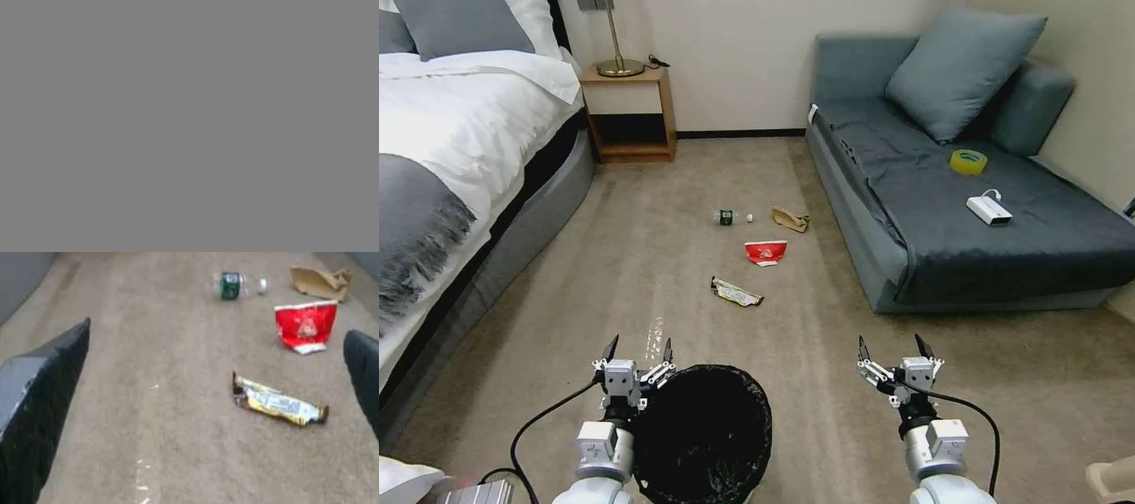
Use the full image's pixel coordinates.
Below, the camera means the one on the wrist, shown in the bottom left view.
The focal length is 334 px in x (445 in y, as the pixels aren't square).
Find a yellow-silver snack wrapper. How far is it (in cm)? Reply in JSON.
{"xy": [280, 406], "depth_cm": 67.1}
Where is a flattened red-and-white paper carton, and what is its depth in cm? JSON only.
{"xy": [305, 326], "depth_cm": 83.4}
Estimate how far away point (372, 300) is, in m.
1.01
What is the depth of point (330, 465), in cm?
57.7
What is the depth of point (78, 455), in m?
0.63
